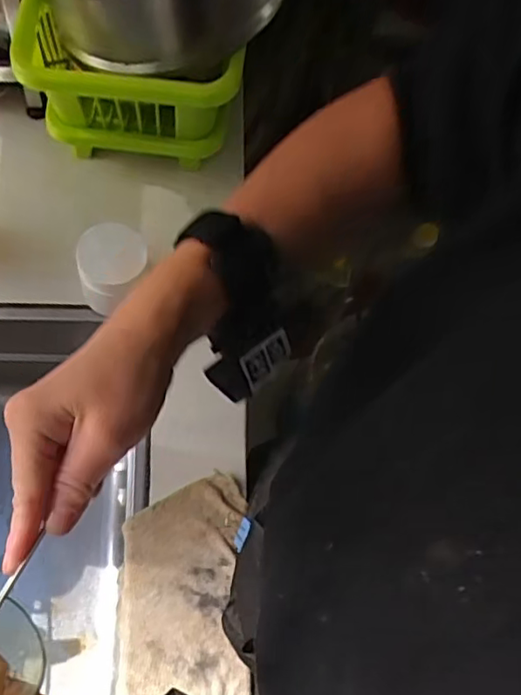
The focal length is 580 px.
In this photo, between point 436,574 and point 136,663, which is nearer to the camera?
point 436,574

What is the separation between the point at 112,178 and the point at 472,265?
0.573 m

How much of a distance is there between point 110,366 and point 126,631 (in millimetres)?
413

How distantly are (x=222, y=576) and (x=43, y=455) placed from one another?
0.394m

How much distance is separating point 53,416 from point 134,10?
0.452 metres

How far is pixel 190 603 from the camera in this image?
0.580 m

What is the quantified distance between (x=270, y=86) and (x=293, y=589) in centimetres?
120.2

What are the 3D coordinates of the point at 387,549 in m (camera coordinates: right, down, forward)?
(0.060, 0.103, 0.289)

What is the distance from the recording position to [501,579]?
0.241m

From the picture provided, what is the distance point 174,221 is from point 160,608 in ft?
1.632

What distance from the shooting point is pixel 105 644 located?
2.361 ft

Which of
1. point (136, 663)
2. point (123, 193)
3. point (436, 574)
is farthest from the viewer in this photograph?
point (123, 193)

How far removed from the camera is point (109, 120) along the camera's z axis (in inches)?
29.25

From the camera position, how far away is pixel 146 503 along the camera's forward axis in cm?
61.7

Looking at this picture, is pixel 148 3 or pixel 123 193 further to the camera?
pixel 123 193

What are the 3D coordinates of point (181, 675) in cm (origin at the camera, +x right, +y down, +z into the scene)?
(-8.2, 34.6, 54.4)

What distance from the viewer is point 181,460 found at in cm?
64.6

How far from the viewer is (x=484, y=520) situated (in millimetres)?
253

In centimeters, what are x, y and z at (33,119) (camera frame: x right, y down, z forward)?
(-31.3, -29.2, 80.5)

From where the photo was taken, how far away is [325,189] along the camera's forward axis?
1.169 feet

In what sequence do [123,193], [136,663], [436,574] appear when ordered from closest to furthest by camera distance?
[436,574] < [136,663] < [123,193]

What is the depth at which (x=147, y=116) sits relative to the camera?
2.422 feet
